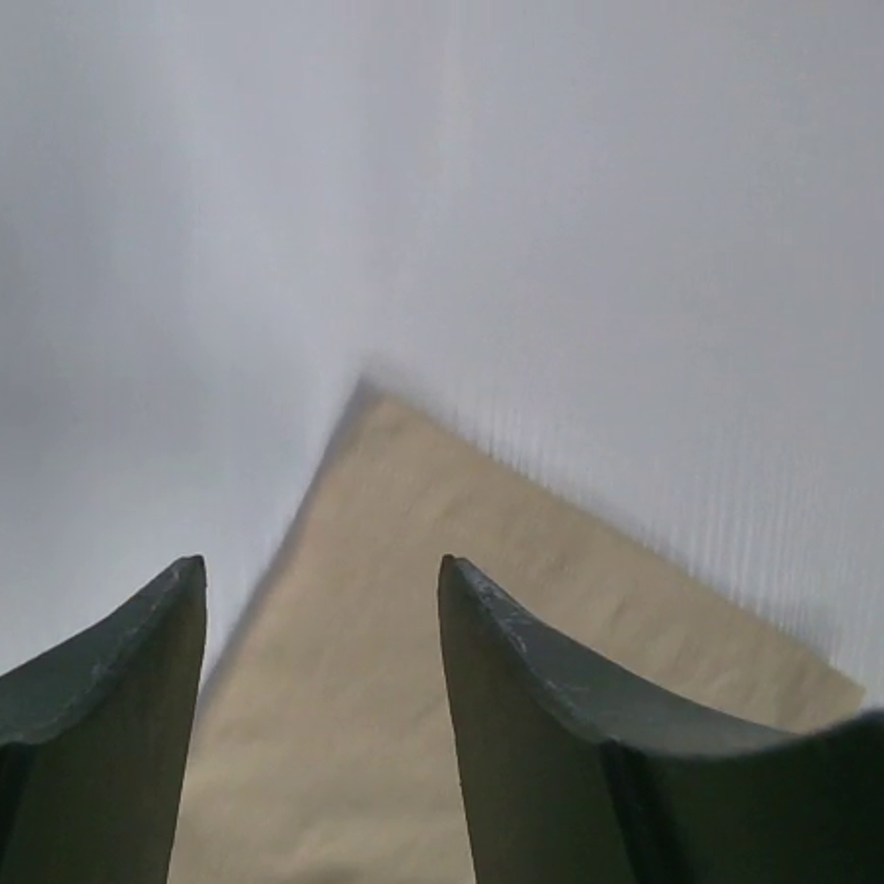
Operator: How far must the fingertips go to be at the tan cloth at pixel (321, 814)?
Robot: It measures 3.9 in.
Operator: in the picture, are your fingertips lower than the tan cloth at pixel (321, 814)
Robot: No.
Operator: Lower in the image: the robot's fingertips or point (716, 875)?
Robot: Point (716, 875) is lower in the image.
